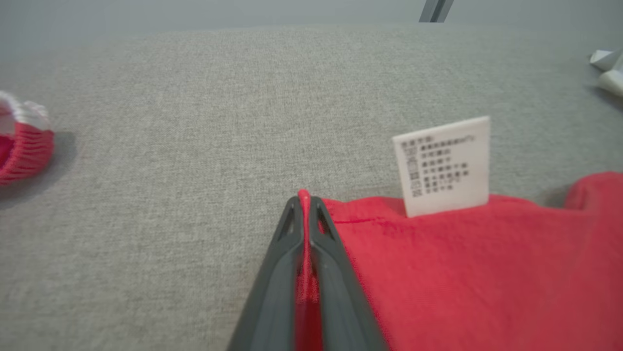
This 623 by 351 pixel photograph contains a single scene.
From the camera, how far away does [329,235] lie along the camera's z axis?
82 mm

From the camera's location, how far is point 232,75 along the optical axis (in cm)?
16.3

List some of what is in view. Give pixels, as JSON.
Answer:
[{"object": "hem", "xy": [304, 229]}]

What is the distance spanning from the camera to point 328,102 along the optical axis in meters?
0.14

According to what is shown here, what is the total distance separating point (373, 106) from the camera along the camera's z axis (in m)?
0.14

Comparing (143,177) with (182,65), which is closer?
(143,177)

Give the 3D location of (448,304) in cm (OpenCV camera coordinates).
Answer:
(4.6, 4.5, 7.9)

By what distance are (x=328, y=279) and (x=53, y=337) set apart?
98mm

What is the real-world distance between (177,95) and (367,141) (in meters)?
0.12

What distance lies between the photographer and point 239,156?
120 mm

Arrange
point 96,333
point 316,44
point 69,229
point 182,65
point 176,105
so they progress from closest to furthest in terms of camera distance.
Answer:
1. point 96,333
2. point 69,229
3. point 176,105
4. point 182,65
5. point 316,44

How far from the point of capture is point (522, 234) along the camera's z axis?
9.1 centimetres

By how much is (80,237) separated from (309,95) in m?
0.13

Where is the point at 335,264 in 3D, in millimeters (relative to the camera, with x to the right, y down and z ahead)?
(7, 27, 70)

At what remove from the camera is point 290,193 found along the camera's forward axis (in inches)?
4.26

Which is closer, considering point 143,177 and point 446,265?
point 446,265

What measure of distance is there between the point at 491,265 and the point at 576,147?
0.10 meters

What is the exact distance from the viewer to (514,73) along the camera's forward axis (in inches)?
6.70
